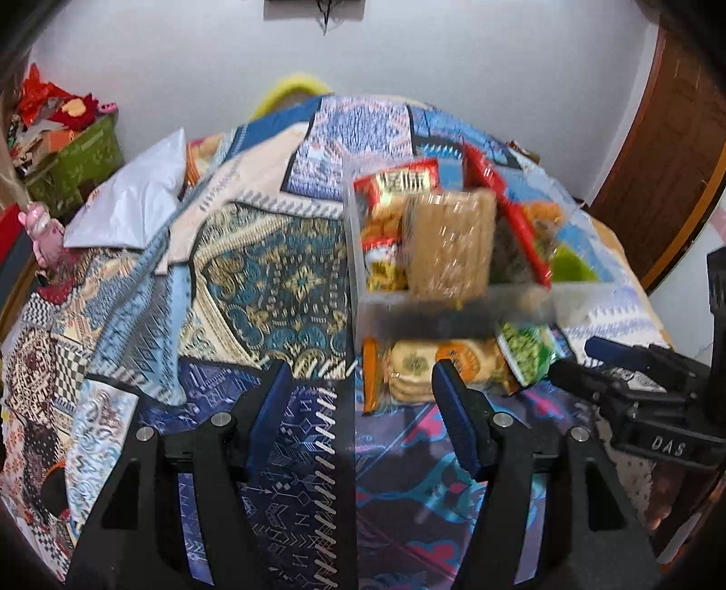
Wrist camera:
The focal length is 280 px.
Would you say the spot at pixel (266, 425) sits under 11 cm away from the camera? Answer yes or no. yes
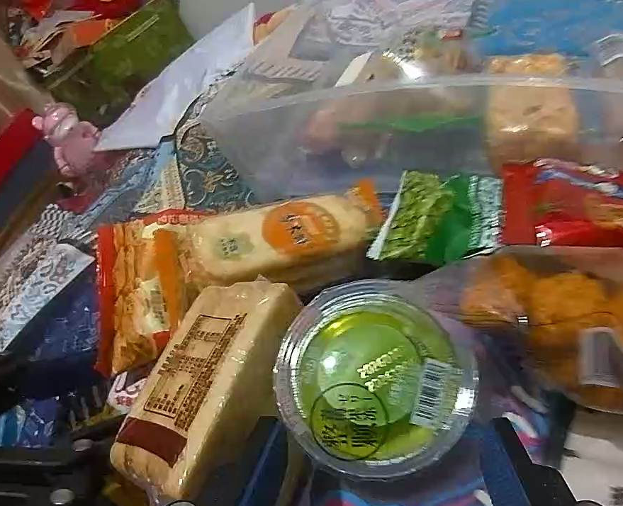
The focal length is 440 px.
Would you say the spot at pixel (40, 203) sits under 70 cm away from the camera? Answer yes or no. no
